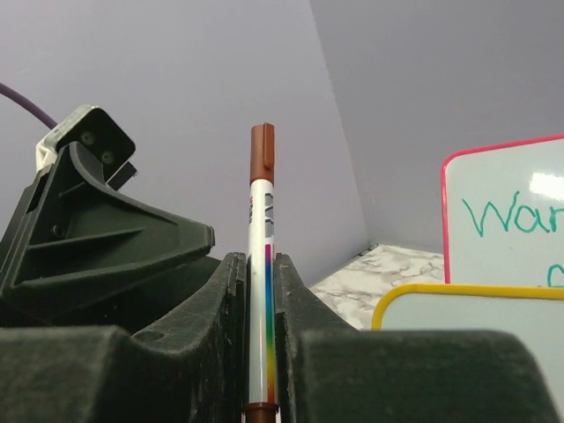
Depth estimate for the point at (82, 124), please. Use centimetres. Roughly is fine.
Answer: about 24 cm
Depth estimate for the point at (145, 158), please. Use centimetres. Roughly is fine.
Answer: about 62 cm
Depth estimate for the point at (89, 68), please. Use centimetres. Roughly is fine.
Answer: about 57 cm
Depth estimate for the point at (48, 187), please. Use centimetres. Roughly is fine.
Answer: about 19 cm
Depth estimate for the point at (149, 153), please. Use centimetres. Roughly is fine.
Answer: about 63 cm
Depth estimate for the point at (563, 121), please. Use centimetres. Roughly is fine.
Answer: about 52 cm
